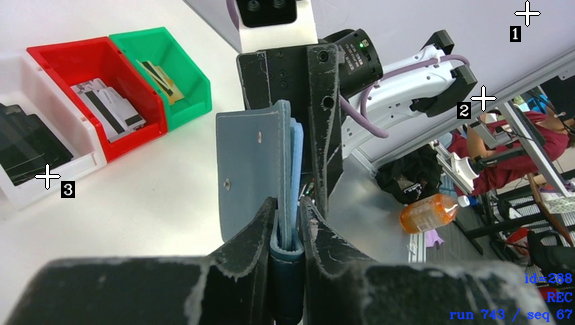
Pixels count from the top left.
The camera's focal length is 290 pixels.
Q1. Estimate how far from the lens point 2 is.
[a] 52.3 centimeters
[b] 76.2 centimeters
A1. b

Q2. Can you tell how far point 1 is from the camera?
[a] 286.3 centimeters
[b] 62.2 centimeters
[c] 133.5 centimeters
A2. b

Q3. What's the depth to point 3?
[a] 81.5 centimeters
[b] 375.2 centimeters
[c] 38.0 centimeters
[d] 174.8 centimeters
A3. c

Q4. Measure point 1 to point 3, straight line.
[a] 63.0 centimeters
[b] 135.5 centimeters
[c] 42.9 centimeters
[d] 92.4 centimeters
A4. d

